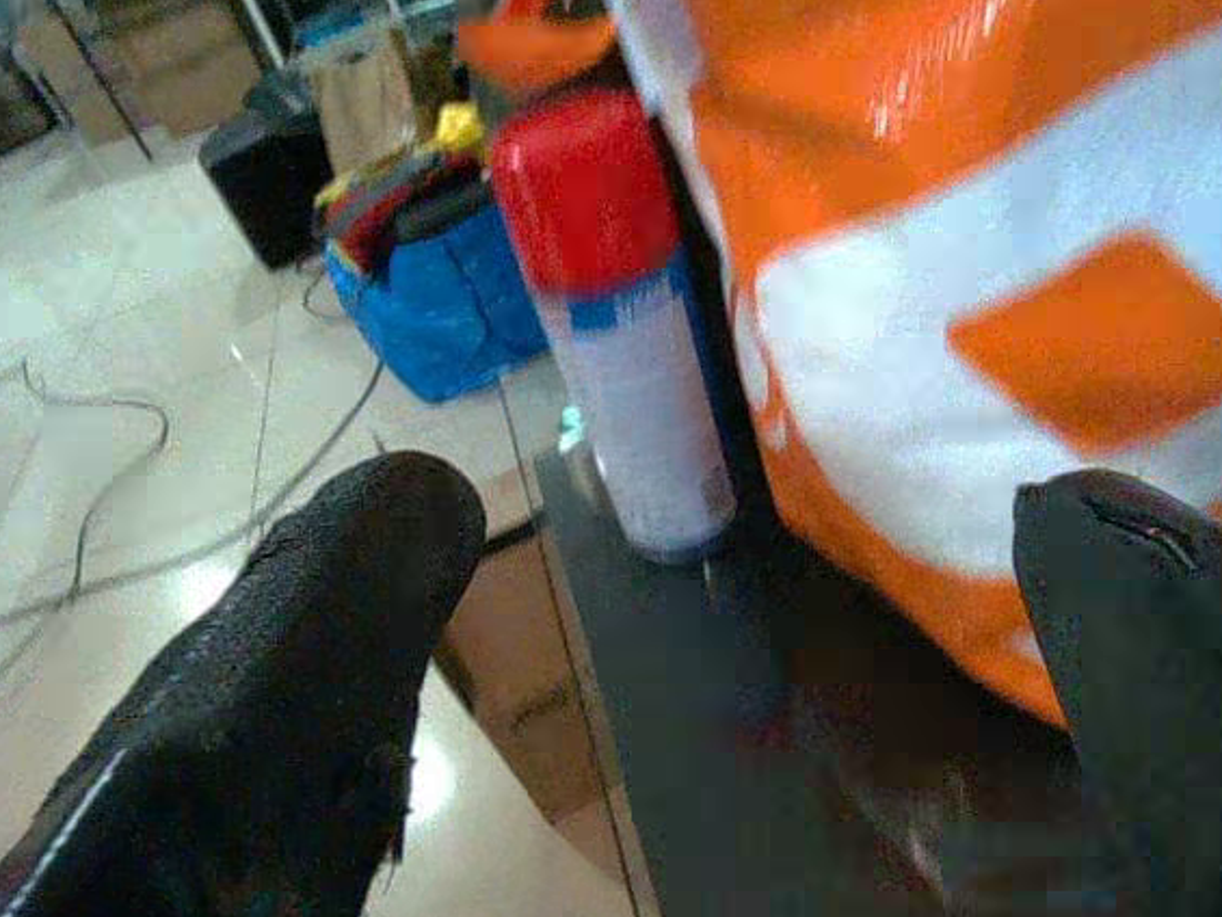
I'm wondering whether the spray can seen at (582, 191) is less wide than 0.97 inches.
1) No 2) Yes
1
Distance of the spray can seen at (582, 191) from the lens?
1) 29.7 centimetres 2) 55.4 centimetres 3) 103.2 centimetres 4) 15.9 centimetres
1
